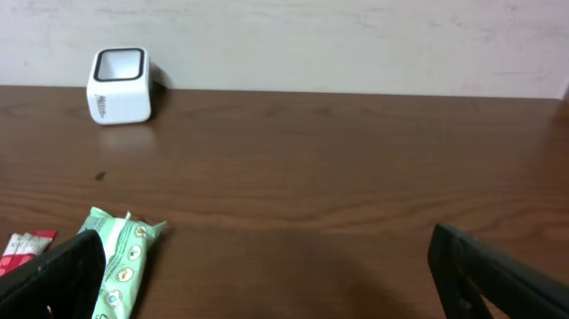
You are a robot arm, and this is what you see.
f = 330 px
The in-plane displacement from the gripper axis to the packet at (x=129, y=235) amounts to 4.4 inches to the left and 4.6 inches down.
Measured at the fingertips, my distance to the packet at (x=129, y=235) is 8.5 inches.
